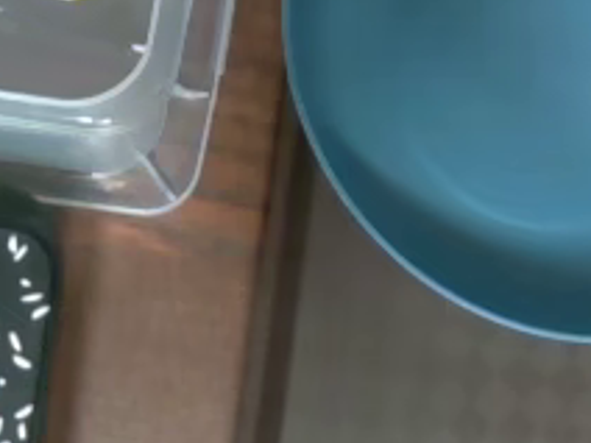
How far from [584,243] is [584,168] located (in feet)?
0.094

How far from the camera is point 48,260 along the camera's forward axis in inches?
12.21

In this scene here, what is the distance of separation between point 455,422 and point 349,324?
51 mm

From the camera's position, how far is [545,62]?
1.099ft

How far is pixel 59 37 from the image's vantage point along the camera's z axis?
1.049 ft

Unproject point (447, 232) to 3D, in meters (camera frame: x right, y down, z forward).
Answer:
(0.053, 0.004, 0.314)

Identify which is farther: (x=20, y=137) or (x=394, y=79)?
(x=394, y=79)

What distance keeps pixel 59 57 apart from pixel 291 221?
96 mm

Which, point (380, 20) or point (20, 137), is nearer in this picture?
point (20, 137)

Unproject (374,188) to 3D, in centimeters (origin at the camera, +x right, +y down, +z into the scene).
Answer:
(2.7, -1.1, 30.5)

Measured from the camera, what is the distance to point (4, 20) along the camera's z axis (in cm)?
31.9

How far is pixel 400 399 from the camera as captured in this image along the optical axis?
312 millimetres

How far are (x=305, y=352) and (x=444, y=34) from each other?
0.414 ft

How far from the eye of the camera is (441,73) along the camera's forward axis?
0.330 meters

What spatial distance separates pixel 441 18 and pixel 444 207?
7.1 centimetres

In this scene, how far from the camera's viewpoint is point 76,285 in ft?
1.023

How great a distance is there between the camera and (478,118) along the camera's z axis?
1.079ft

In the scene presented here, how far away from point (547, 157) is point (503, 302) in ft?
0.239

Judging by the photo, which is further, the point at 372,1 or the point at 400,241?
the point at 372,1

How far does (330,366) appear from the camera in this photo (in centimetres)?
31.2

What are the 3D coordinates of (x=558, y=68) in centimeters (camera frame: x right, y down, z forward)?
(9.9, -5.7, 33.5)
